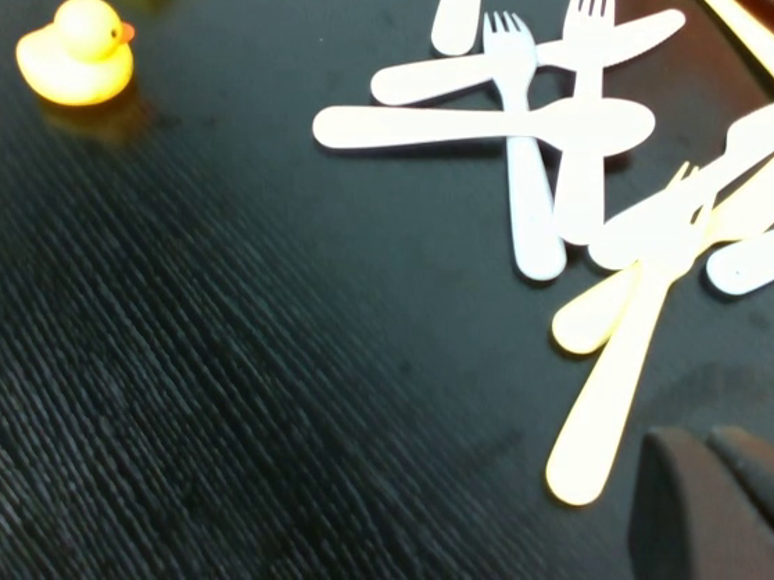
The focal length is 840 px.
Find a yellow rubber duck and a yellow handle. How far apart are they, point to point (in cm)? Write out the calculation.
Yellow rubber duck: at (76, 50), depth ≈ 37.9 cm
Yellow handle: at (611, 400), depth ≈ 33.2 cm
Gap in the image plane ≈ 27.0 cm
Depth gap = 37.9 - 33.2 = 4.7 cm
Total distance = sqrt(gap in the image plane^2 + depth gap^2) = sqrt(27.0^2 + 4.7^2) = 27.4 cm
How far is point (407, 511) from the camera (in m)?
0.313
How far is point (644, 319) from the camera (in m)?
0.348
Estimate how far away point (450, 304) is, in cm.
35.6
